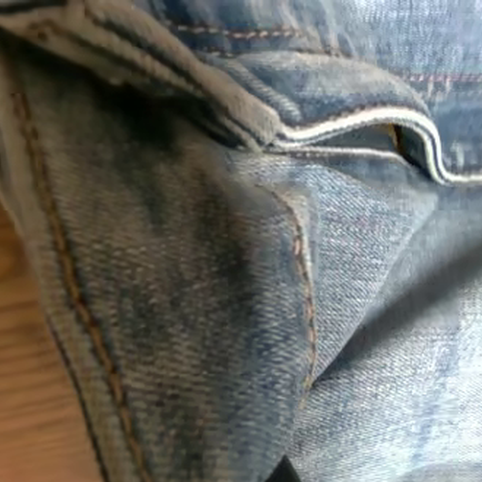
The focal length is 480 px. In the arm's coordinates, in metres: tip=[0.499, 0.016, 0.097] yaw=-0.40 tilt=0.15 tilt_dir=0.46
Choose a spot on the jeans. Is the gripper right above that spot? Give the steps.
Jeans: pixel (346, 194)
Going straight down, the gripper lands at: (200, 265)
Gap right in the picture ≈ 0.054 m
Gap up in the picture ≈ 0.028 m
Picture right, in the arm's axes = (cos(yaw), sin(yaw)) = (cos(-0.40), sin(-0.40)) = (0.921, -0.389)
Picture up, in the arm's axes = (-sin(yaw), cos(yaw)) = (0.389, 0.921)
Move = gap right × picture right + gap up × picture up = 0.054 × (0.921, -0.389) + 0.028 × (0.389, 0.921) = (0.061, 0.005) m
New position = tip + move = (0.499, 0.016) + (0.061, 0.005) = (0.560, 0.021) m
Length of the move = √(0.061² + 0.005²) = 0.061 m
Lined up (within 0.02 m)? 0.061 ≥ 0.02, so no
